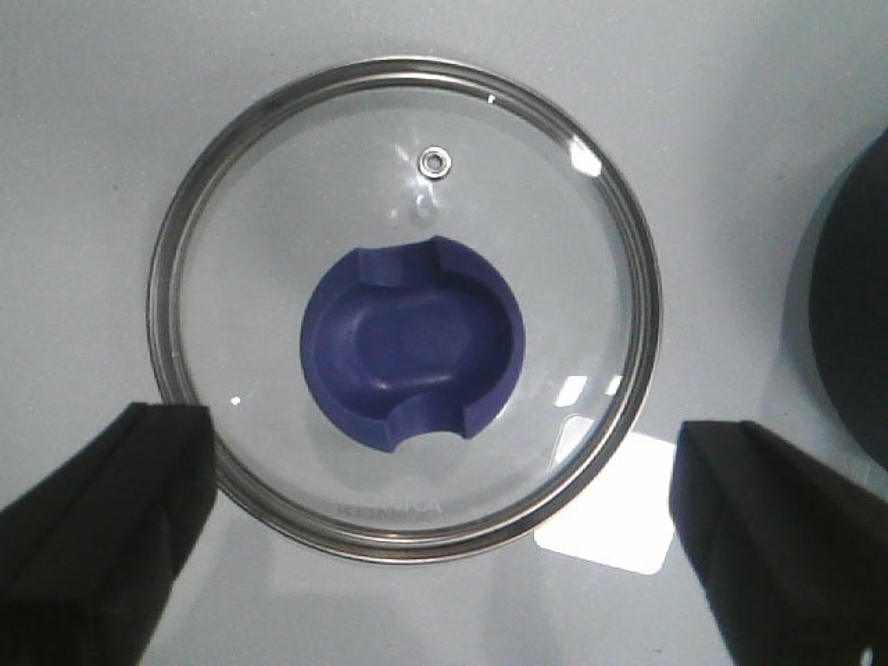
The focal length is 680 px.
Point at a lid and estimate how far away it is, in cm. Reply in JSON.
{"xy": [405, 290], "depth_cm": 19.2}
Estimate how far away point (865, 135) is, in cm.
24.7
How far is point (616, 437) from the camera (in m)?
0.251
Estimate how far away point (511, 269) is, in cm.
24.4
